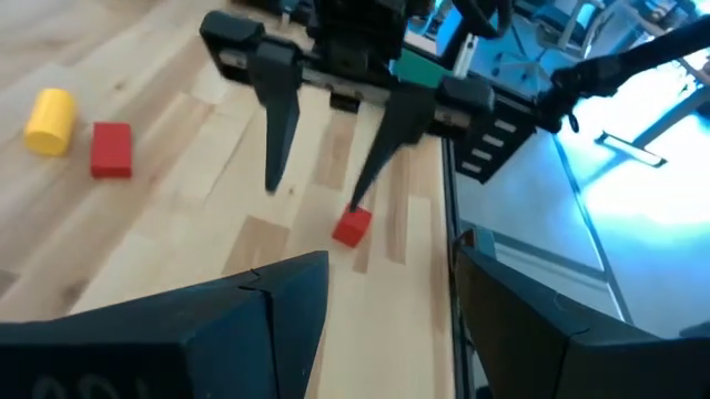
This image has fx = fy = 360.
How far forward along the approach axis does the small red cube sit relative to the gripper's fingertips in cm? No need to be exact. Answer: 24
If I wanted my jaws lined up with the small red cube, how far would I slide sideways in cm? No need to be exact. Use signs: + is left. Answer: 2
